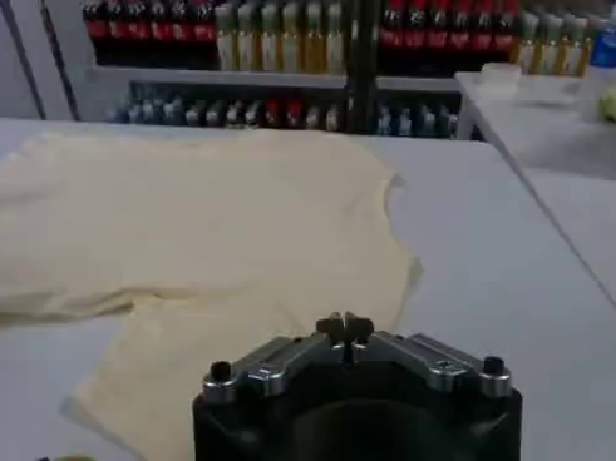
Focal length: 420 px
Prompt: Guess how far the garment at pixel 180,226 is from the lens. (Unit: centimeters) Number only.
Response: 47.5

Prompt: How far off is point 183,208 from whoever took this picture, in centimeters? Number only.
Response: 50.8

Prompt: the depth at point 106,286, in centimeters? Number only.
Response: 38.7

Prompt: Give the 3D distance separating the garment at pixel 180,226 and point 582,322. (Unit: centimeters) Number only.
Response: 41.2

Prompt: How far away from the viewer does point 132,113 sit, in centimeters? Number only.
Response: 153.8

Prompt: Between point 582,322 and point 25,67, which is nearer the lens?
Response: point 582,322

